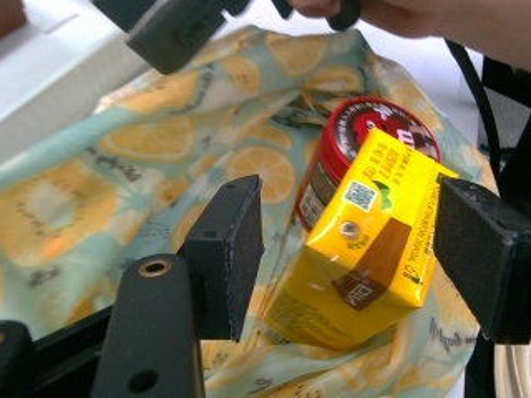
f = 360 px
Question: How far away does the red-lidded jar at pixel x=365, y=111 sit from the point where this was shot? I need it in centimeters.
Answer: 19.9 centimeters

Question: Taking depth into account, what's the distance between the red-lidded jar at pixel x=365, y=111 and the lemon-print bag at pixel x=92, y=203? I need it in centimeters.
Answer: 14.0 centimeters

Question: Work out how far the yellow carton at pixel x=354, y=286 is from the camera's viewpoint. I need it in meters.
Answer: 0.113 meters

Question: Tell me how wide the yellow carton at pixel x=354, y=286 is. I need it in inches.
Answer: 1.5 inches

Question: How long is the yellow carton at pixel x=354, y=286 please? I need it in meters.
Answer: 0.092 meters

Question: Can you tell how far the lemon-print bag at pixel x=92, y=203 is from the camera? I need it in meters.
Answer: 0.145 meters

